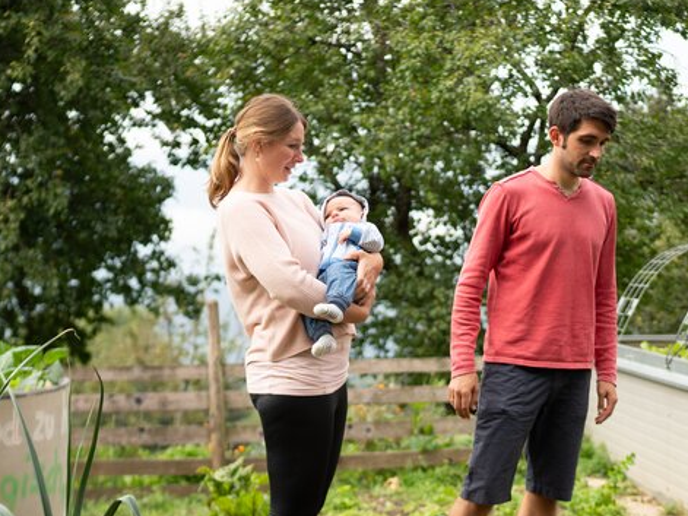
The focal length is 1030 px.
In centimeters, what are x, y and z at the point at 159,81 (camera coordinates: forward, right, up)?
(1415, -248, 239)

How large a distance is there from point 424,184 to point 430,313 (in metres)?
1.61

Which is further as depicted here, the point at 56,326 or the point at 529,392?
the point at 56,326

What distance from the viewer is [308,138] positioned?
1384 centimetres

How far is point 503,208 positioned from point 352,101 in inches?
423

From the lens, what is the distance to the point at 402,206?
47.3 ft

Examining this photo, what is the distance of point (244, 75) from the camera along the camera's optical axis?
47.9 ft

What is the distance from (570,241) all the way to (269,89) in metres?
11.8

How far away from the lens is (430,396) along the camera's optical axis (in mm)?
7628

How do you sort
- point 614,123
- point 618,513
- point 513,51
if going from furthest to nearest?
1. point 513,51
2. point 618,513
3. point 614,123

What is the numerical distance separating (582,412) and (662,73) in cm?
1118

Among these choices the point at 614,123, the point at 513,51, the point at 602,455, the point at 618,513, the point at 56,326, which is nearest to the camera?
the point at 614,123

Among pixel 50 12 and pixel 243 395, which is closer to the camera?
pixel 243 395

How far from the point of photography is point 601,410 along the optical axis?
3453mm

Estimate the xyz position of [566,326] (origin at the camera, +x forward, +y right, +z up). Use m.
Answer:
(3.24, 0.70, -0.22)

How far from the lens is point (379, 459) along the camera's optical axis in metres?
7.23

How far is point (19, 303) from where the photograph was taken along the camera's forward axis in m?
13.5

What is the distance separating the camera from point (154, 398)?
7.27 meters

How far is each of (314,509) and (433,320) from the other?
33.4 ft

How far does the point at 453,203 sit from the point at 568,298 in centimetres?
1037

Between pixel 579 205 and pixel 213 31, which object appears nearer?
pixel 579 205

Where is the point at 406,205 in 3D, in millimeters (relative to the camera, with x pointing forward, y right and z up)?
(14413, 878, 734)

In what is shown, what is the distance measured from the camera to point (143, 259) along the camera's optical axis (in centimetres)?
1451
